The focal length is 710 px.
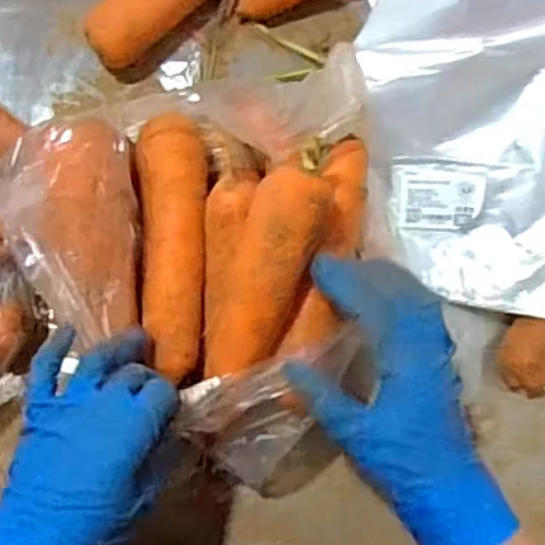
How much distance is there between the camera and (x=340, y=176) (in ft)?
1.515

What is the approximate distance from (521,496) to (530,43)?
312 mm

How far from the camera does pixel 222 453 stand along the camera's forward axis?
0.459 m

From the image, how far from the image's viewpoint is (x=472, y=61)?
50.6 centimetres

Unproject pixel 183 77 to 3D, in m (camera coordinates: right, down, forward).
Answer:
(-0.073, -0.157, 0.565)

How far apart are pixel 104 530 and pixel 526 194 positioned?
367mm

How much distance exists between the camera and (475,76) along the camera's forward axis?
51.3 cm

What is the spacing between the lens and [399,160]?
21.64 inches

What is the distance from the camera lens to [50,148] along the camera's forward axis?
421 millimetres

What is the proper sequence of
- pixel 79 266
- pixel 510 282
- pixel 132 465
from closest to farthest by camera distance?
1. pixel 132 465
2. pixel 79 266
3. pixel 510 282

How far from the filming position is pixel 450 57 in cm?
50.6

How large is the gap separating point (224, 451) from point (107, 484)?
0.109 meters

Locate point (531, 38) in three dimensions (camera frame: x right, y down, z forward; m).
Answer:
(0.174, -0.160, 0.503)

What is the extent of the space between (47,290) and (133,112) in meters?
0.185

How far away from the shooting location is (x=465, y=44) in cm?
50.9

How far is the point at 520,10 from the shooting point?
51.4 cm

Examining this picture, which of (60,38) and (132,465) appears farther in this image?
(60,38)

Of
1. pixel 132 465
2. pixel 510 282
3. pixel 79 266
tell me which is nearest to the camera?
pixel 132 465

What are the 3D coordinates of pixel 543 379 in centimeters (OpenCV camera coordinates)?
(18.4, 7.3, 52.1)

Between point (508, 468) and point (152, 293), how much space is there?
281mm

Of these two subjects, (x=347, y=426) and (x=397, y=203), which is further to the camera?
(x=397, y=203)

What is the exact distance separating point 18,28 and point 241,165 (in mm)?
247

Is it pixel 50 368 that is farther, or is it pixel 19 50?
pixel 19 50
